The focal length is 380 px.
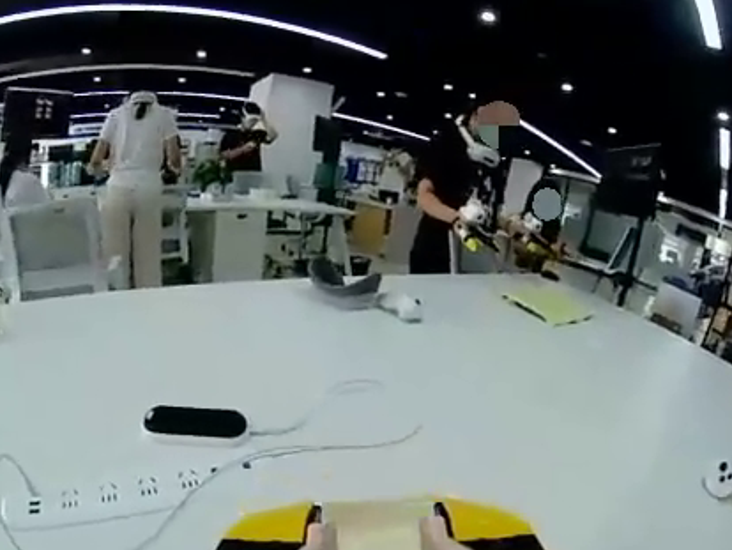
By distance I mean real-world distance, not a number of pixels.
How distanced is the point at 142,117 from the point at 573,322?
2222mm

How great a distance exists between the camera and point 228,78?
5.197 m

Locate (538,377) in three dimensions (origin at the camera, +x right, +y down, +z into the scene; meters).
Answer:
(0.317, 0.179, 0.613)

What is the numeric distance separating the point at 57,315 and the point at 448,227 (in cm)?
127.6

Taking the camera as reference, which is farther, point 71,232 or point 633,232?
point 633,232

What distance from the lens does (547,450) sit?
40.6 centimetres

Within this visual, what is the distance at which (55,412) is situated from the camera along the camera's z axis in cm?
30.9

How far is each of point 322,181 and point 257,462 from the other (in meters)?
3.634

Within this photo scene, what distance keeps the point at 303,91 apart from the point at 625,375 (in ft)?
18.161

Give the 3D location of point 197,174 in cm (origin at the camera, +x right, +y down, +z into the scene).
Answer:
(-135.2, -85.3, 274.2)

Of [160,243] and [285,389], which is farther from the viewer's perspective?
[160,243]

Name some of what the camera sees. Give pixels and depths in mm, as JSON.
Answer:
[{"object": "white power strip", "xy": [119, 501], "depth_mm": 232}]

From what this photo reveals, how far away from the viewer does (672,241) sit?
4544 millimetres

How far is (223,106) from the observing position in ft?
18.868

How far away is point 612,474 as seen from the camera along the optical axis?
0.356 meters

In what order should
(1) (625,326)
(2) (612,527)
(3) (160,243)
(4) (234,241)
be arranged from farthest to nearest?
(4) (234,241), (3) (160,243), (1) (625,326), (2) (612,527)

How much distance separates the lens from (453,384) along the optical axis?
1.798 feet

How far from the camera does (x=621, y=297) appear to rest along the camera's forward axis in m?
1.614
